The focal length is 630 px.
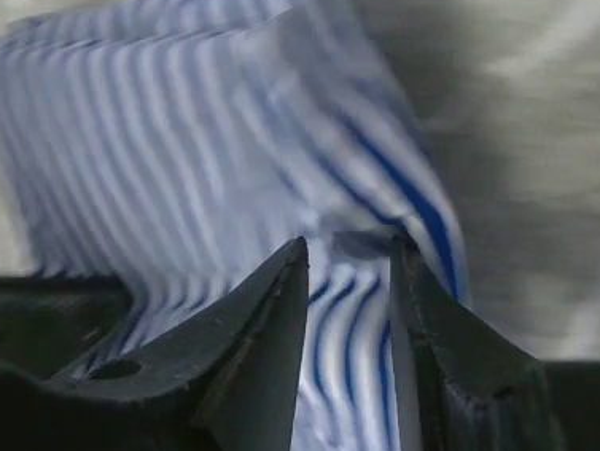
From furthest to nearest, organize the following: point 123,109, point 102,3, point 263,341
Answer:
point 102,3
point 123,109
point 263,341

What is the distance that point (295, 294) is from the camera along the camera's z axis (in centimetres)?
12.9

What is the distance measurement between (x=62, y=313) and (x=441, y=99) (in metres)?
0.140

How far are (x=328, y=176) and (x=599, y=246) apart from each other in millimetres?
67

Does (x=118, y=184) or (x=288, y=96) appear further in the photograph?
(x=118, y=184)

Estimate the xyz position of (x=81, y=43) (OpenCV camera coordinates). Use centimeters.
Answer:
(-7.0, -5.9, 20.6)

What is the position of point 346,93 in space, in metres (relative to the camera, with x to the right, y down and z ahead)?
(0.011, -0.033, 0.153)

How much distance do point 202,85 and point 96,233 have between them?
8.5 centimetres

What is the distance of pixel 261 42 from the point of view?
154 mm

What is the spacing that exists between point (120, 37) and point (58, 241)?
89 mm

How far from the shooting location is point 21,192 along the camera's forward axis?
0.248 meters

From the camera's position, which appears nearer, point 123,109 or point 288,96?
point 288,96

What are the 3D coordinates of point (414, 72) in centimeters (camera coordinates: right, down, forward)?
(2.8, -3.7, 14.9)

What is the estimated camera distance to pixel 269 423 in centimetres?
10.4

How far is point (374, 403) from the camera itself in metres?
0.181

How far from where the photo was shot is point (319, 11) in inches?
5.91

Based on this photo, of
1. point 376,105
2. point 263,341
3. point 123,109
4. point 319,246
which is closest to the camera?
point 263,341

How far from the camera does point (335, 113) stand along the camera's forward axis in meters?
0.154

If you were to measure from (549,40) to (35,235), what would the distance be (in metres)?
0.208

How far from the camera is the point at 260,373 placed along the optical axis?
95 millimetres

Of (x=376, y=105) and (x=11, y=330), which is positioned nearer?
(x=376, y=105)

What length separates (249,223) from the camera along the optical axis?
7.46 inches

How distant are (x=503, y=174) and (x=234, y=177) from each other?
0.258 ft
